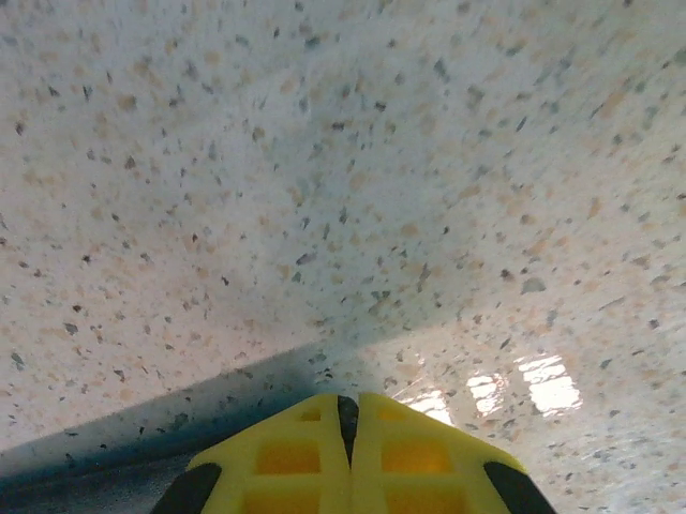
In camera coordinates, the point at <326, 243> has a depth of 9.9 centimeters.
Of the point at <614, 87> and the point at <198, 328>, the more remote from the camera is the point at <198, 328>.
Measured from the camera, the point at <378, 87> is 8.8 centimeters away.
The point at <332, 43> lies at roughly 8.6 centimeters from the camera.
The distance between the lens and the point at <636, 58> is 8.4 centimeters.
